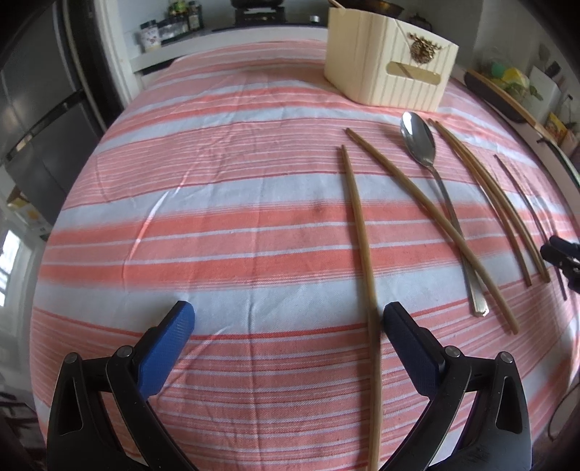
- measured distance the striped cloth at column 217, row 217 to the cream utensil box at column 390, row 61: 249 mm
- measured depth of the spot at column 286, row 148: 173 mm
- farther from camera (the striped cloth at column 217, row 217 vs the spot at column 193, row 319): the striped cloth at column 217, row 217
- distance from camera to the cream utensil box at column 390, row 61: 173 mm
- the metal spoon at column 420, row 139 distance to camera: 172 mm
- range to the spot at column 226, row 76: 273 mm
